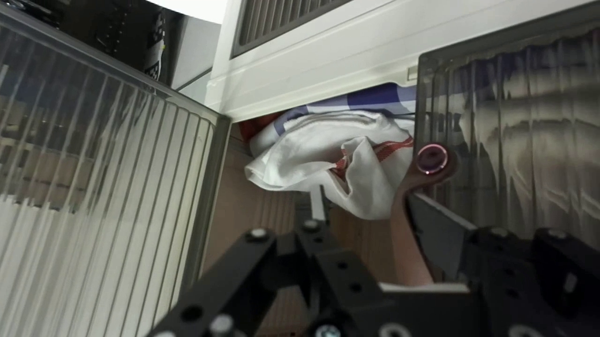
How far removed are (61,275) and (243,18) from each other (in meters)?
0.270

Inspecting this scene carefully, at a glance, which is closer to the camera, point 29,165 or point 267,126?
point 29,165

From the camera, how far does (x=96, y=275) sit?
9.39 inches

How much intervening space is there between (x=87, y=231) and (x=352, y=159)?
0.214 meters

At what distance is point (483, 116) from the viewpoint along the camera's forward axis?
0.682ft

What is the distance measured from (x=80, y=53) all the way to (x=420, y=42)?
0.723ft

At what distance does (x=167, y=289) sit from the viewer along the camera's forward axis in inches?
11.11

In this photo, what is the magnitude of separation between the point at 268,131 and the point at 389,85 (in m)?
0.133

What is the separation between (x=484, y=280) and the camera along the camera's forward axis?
0.299ft

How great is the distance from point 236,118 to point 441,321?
0.853ft

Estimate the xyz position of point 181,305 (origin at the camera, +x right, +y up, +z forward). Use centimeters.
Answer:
(-3.0, -3.5, 8.7)

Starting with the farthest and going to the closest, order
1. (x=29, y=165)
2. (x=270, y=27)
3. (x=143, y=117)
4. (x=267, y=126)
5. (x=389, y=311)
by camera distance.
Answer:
(x=267, y=126) > (x=270, y=27) > (x=143, y=117) > (x=29, y=165) > (x=389, y=311)

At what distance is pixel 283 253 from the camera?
0.384ft

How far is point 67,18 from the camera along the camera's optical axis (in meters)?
1.617

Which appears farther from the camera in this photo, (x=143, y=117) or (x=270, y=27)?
(x=270, y=27)

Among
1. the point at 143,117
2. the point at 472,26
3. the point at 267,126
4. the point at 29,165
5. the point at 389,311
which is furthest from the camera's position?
the point at 267,126

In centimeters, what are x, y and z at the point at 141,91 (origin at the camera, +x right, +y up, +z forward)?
(-12.3, 6.0, 26.7)

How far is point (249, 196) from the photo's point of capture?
14.69 inches

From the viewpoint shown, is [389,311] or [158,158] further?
[158,158]

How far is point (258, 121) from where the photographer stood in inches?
13.44

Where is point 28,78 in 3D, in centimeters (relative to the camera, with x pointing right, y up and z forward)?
(-16.7, 5.6, 21.1)

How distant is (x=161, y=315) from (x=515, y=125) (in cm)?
28.8

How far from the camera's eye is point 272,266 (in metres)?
0.113
